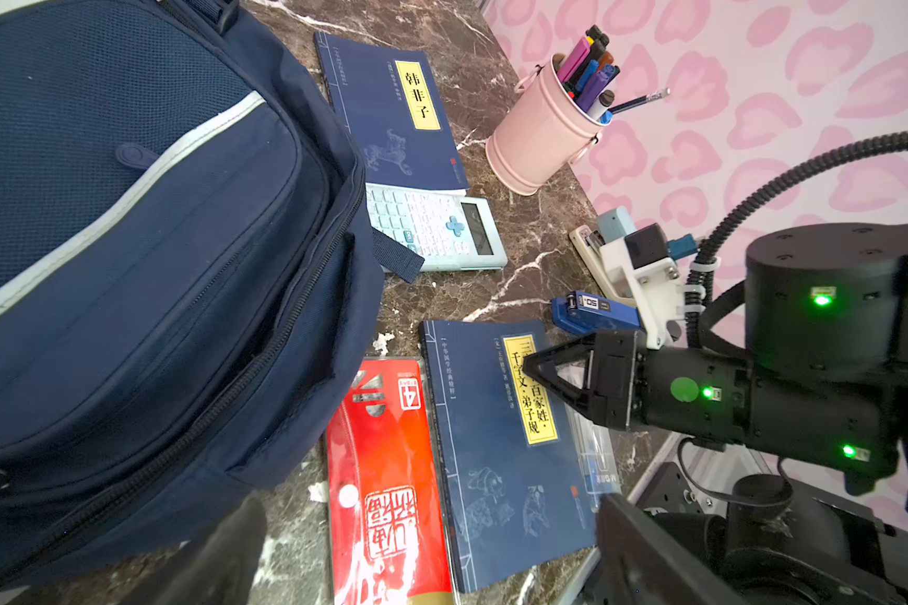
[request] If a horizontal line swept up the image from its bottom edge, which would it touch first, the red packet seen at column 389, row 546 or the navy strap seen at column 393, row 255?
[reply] the red packet
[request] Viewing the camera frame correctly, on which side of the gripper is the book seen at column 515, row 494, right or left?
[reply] right
